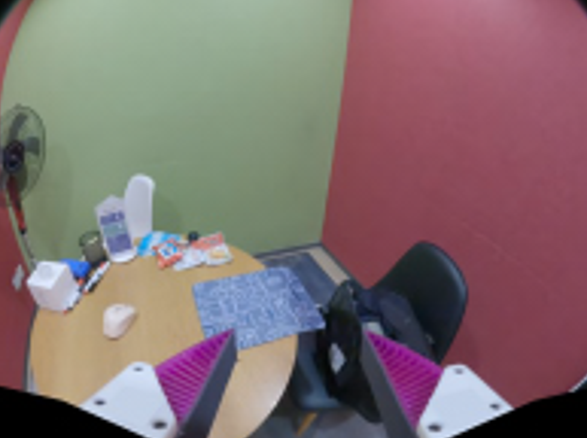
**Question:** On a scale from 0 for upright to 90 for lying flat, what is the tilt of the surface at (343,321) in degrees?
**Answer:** 10

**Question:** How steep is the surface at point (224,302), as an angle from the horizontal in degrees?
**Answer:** 0

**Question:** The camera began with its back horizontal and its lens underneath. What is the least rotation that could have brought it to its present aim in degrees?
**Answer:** 64

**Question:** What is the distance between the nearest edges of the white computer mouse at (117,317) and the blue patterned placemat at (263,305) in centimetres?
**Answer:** 16.2

